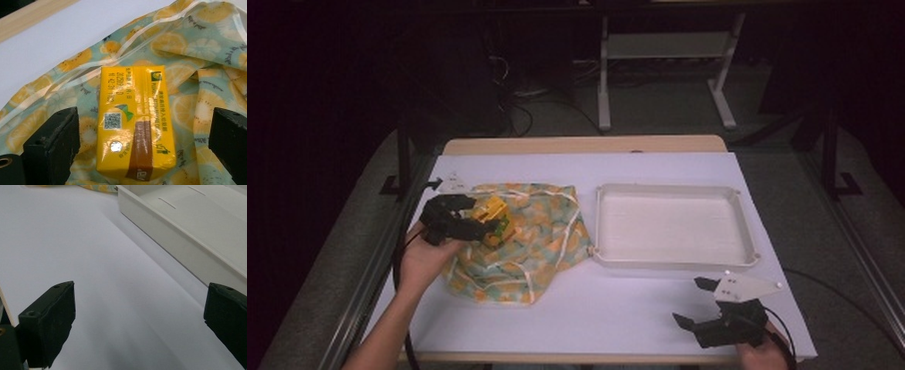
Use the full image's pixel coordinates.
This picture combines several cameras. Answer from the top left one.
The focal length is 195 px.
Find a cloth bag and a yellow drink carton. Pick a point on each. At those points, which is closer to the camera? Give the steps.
Cloth bag: pixel (215, 57), depth: about 19.9 cm
Yellow drink carton: pixel (135, 120), depth: about 10.6 cm
Comparison: 10.6 < 19.9
Closer to the camera: yellow drink carton
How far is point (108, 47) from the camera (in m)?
0.243
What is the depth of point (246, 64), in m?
0.179
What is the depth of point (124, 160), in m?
0.097
